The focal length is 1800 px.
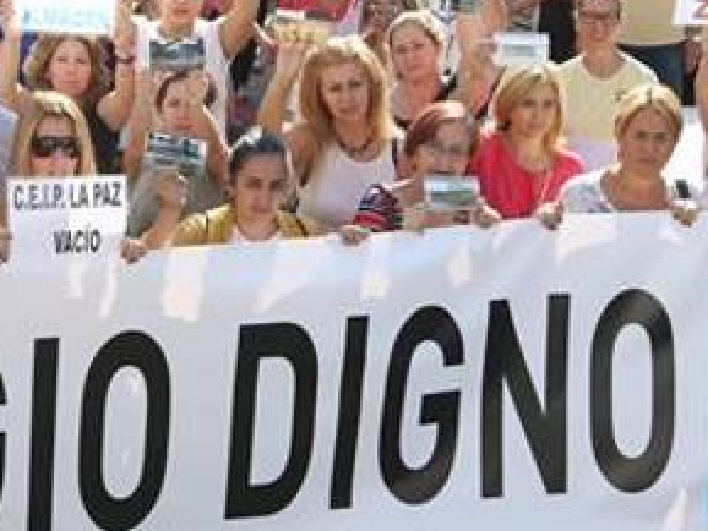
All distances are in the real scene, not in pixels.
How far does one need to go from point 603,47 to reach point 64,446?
113 inches

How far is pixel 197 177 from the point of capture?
5.41 meters

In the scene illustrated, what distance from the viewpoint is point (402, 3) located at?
23.5 feet

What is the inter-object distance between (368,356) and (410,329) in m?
0.14

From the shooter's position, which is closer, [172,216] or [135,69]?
[172,216]

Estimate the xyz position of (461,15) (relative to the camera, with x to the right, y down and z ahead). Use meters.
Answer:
(0.42, -0.98, 7.13)

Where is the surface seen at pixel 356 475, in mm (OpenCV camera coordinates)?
(1, 579, 5059)

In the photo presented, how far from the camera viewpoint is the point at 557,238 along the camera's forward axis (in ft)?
16.8

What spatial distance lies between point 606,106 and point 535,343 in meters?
1.78

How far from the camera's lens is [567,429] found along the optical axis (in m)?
5.19

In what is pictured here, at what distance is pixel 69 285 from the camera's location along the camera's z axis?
15.4ft

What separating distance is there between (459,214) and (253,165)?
588 mm

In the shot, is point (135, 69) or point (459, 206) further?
point (135, 69)

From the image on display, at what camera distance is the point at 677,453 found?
5.30 metres

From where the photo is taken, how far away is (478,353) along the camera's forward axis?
5.08m

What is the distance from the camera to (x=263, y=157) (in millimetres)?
5006

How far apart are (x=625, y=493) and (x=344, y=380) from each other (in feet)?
2.94

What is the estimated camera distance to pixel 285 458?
16.4ft

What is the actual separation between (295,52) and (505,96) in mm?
1124

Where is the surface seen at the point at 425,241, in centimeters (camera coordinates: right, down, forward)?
(19, -7, 501)
